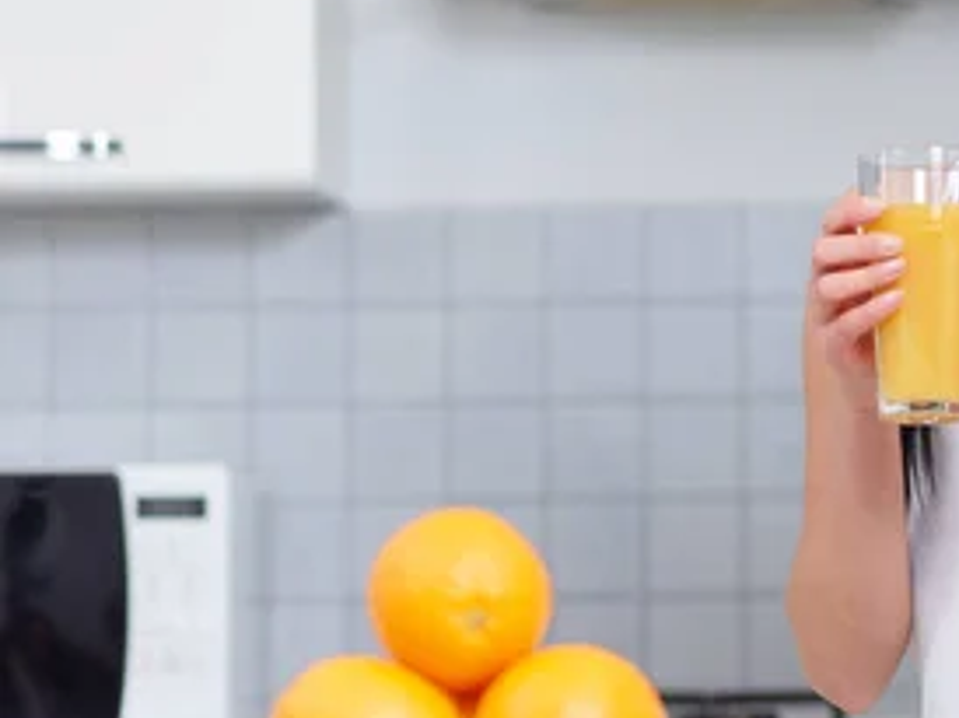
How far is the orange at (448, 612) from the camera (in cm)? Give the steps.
Opposite edges: (366, 600), (554, 600)
Physical size ~ 9.1 cm
Size in pixels = 554 - 366 = 188 px
Focal length ~ 4640 px
Depth = focal length * physical size / size in pixels = 4640 * 9.1 / 188 = 224.6 cm
